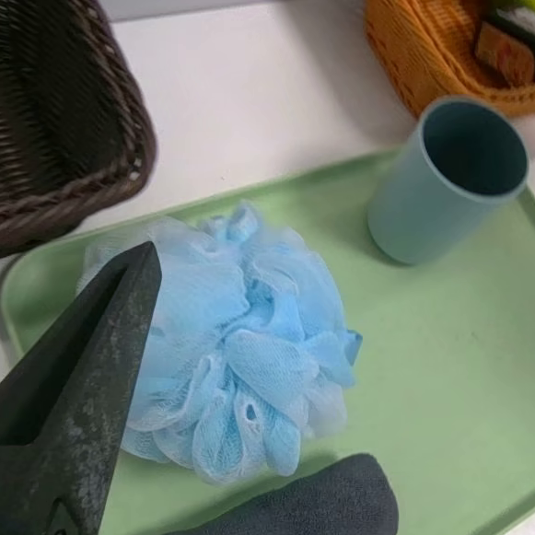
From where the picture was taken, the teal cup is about three hundred sixty-two millimetres away.
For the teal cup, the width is sixty-five millimetres.
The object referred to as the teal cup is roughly one hundred thirteen millimetres long.
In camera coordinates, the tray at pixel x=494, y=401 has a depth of four hundred one millimetres.
